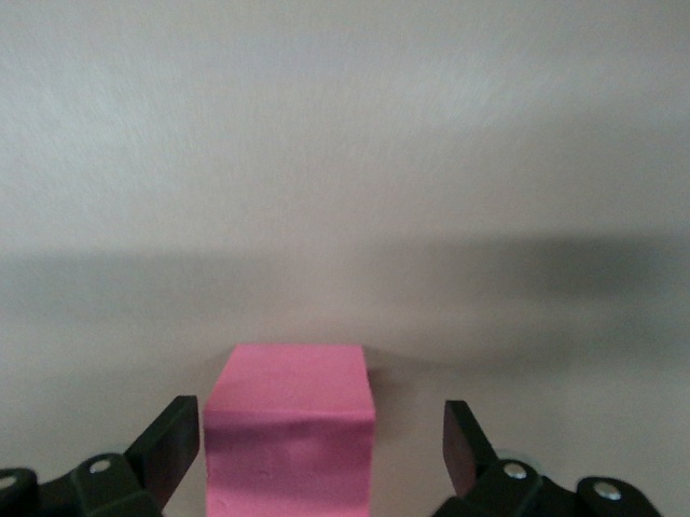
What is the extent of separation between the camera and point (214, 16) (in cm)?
17.0

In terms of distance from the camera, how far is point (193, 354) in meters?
0.195

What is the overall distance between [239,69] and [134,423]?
6.74 inches

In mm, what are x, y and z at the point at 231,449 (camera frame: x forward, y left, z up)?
(139, 39, -62)

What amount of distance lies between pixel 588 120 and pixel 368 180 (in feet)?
0.330

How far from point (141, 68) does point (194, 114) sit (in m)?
0.028

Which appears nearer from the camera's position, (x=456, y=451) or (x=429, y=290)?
(x=456, y=451)

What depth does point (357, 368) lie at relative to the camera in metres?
0.173

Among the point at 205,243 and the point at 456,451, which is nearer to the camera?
the point at 456,451

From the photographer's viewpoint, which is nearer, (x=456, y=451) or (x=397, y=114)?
(x=456, y=451)

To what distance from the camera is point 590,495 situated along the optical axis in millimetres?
94

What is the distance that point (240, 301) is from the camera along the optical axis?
0.192m

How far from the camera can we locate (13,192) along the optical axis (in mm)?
180

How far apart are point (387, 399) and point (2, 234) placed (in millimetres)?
189

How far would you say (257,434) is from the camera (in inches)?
5.46

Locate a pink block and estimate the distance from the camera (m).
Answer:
(289, 432), 0.139 m

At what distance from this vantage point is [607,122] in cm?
18.3

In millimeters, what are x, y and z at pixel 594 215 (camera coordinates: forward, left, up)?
(190, -113, 22)
